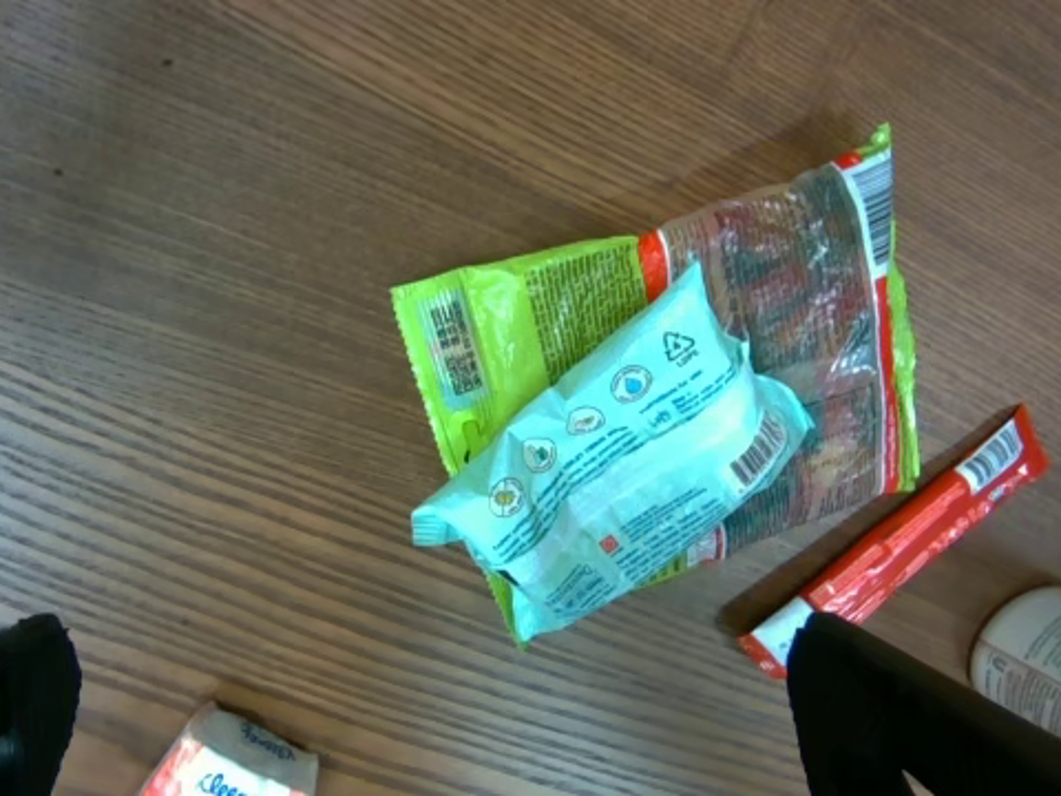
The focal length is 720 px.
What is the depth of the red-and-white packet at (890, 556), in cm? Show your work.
True span ≈ 15.1 cm
Endpoints: (759, 665), (1035, 436)
Span in the image = sqrt((1035 - 759)^2 + (665 - 436)^2) = 359 px
Distance = focal length * true span / span in the image = 720 * 15.1 / 359 = 30.3 cm
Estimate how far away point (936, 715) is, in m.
0.07
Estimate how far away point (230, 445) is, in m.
0.24
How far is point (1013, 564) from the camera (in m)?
0.32
